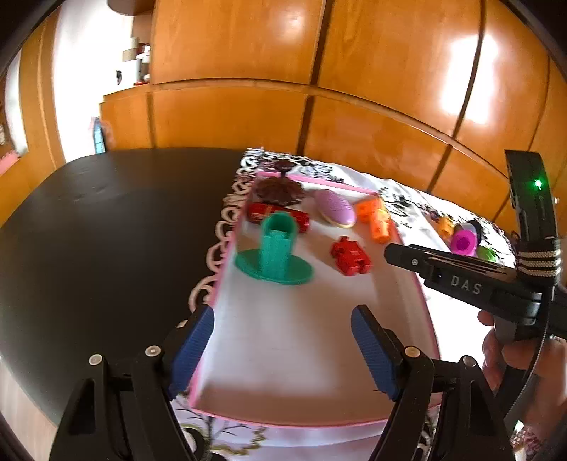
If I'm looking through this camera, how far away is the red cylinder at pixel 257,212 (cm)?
~24 centimetres

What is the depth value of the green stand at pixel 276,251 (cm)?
~18 centimetres

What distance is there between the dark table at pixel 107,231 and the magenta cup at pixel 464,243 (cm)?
~56 centimetres

